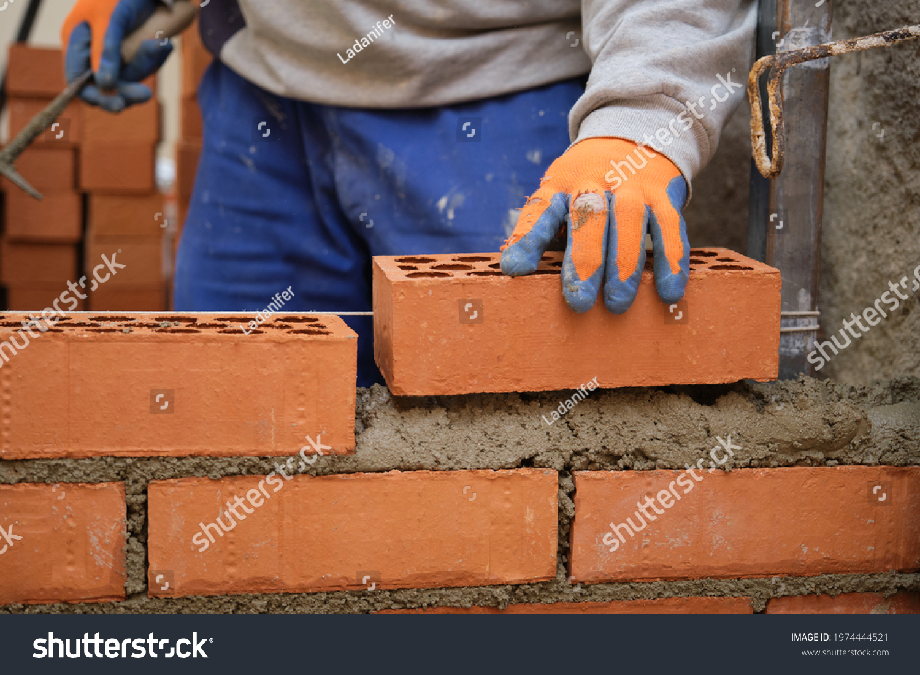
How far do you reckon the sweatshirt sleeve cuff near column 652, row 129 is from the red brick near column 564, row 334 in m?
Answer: 0.150
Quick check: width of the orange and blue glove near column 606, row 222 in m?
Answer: 0.116
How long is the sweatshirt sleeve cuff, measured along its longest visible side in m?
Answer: 0.095
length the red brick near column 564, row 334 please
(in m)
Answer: 0.255
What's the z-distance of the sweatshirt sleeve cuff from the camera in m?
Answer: 0.874
